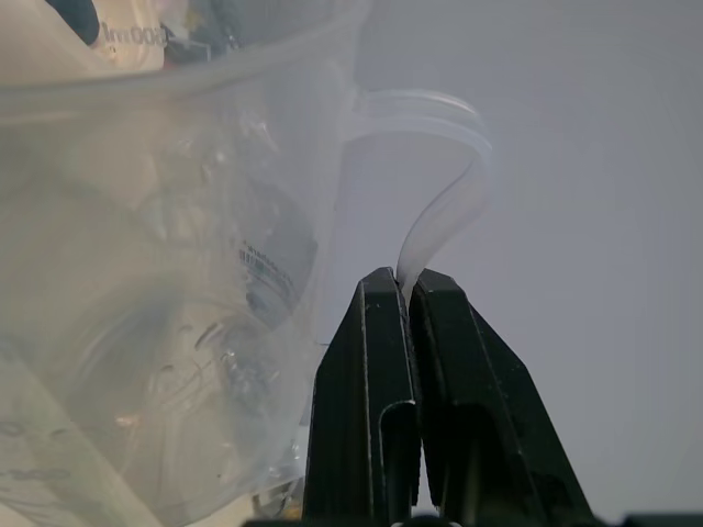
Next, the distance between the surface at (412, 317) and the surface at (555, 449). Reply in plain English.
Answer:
The actual distance between the surface at (412, 317) and the surface at (555, 449) is close to 32mm.
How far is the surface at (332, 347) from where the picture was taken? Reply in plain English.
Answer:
In camera coordinates, the surface at (332, 347) has a depth of 70mm.
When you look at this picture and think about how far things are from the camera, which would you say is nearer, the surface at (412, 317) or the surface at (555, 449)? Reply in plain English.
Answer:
Of the surface at (412, 317) and the surface at (555, 449), the lower depth value goes to the surface at (555, 449).
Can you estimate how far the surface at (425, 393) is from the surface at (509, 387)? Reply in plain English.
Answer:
Measured in 3D, the distance from the surface at (509, 387) to the surface at (425, 393) is 13mm.
